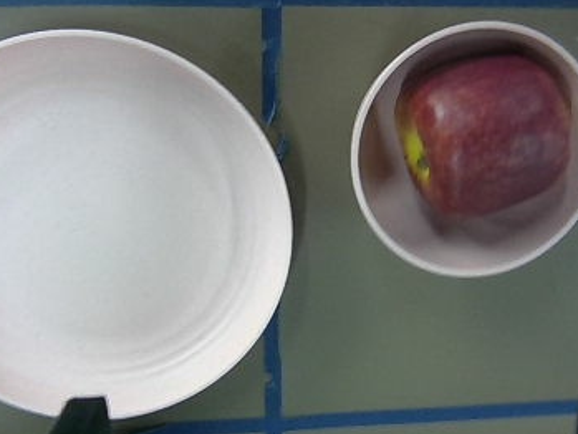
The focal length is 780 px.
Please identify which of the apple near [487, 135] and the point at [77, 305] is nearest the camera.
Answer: The apple near [487, 135].
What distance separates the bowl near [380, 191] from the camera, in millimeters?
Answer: 379 millimeters.
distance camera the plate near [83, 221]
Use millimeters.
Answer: 397 millimeters.
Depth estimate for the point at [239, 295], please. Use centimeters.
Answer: 40.7 centimeters.
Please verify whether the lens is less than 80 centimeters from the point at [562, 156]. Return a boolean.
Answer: True
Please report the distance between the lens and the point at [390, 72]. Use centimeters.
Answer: 35.0 centimeters.
